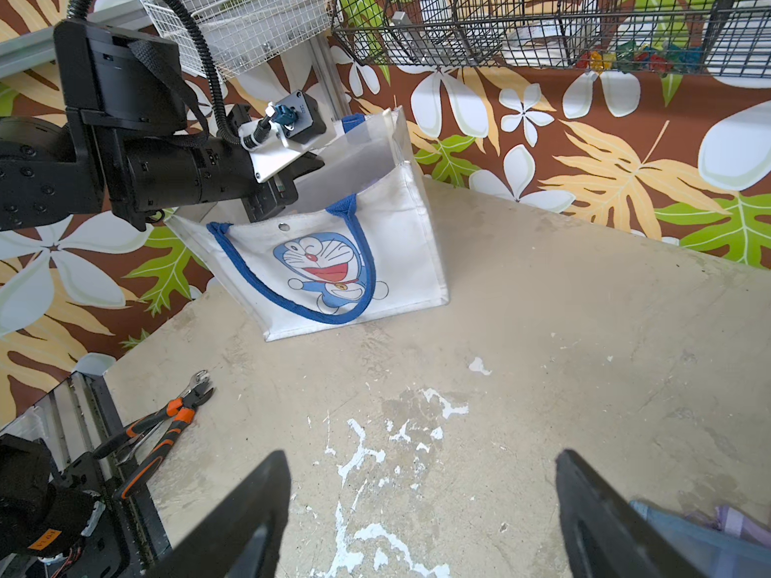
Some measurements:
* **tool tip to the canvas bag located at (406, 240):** 36.7 cm
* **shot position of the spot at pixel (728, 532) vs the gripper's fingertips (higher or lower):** lower
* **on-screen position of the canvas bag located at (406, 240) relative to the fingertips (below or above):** above
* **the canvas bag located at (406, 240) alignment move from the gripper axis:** left 2.3 cm / down 6.8 cm
